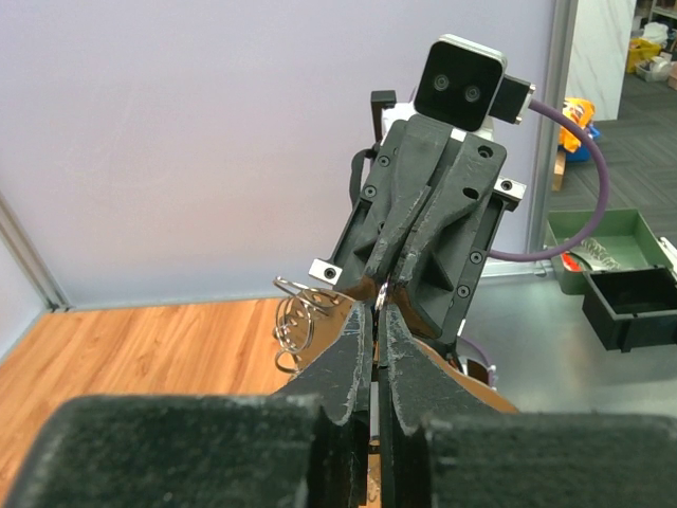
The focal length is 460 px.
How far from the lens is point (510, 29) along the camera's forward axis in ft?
2.24

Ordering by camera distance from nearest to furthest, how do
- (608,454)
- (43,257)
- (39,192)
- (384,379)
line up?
(608,454) → (384,379) → (39,192) → (43,257)

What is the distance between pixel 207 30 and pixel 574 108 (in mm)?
2930

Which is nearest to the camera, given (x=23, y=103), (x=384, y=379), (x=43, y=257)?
(x=384, y=379)

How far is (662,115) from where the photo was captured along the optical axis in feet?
11.59

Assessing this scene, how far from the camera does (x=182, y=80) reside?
76.4cm

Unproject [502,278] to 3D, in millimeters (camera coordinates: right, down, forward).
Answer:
(325, 49, 874)

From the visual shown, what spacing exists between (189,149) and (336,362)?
0.80m

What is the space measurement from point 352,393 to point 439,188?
0.13 m

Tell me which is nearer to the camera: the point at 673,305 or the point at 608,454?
the point at 608,454

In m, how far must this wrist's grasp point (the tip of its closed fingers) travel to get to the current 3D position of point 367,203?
0.09

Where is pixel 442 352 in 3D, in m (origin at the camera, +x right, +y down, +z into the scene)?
(0.049, 0.046, 0.208)

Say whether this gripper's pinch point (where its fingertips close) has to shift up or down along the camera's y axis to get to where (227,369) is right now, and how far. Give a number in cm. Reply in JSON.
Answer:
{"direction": "down", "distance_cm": 17.5}

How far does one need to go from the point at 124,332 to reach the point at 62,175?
308 mm

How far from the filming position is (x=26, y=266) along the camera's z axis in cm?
97.1

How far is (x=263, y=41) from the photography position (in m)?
0.72

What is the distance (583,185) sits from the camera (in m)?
2.76

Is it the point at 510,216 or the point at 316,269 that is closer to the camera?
the point at 316,269

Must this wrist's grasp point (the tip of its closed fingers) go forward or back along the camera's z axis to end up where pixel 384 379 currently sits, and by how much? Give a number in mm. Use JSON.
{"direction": "back", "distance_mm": 60}

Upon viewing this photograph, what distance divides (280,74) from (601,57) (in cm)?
367.6

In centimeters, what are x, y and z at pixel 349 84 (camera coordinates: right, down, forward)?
(2.0, -27.6, 74.8)

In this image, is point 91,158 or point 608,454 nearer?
point 608,454

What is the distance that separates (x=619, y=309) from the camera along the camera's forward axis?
0.75m

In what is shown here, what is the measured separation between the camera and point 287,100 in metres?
0.77

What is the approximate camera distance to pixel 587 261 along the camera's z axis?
0.86 m

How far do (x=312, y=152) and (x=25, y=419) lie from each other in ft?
2.06

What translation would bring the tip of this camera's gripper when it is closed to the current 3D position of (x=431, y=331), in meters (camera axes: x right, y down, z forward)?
(0.028, 0.015, 0.046)
